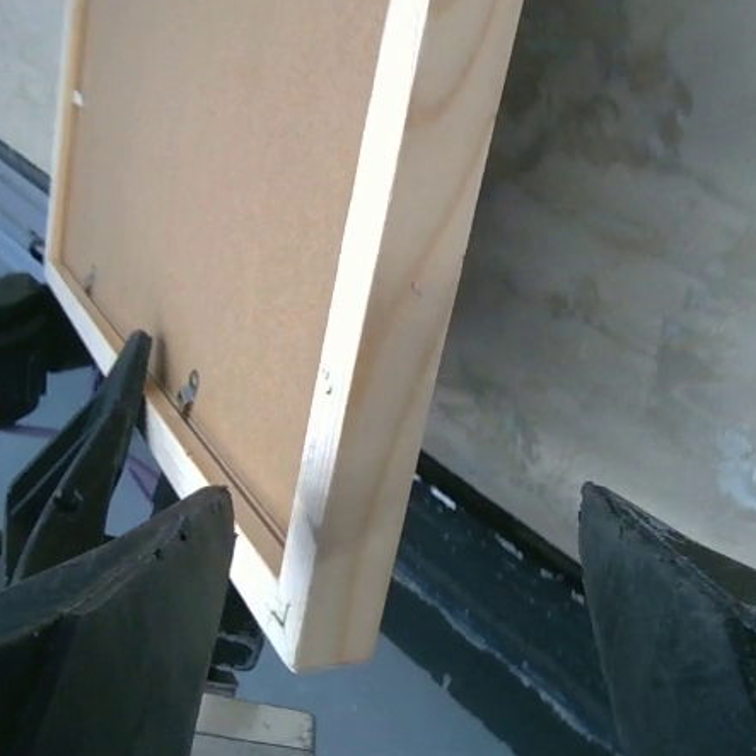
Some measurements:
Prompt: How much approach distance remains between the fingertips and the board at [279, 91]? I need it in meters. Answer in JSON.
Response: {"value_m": 0.125}

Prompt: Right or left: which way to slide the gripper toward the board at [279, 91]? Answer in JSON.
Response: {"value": "left"}

